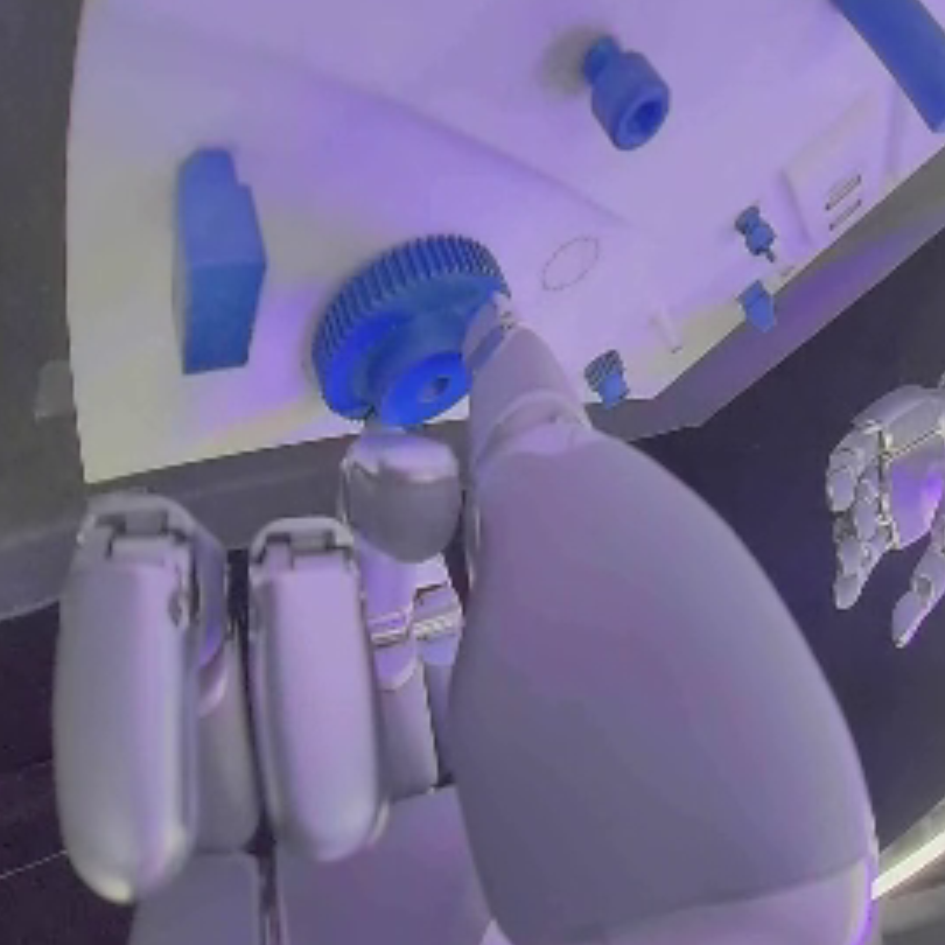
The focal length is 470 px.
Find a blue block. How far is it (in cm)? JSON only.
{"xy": [218, 246], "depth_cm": 5.6}
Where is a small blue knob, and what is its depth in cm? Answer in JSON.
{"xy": [631, 99], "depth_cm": 7.3}
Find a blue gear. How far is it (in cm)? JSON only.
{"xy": [393, 341], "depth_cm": 11.8}
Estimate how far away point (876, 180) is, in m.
0.211
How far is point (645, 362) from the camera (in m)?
0.315
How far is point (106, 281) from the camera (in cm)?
6.8
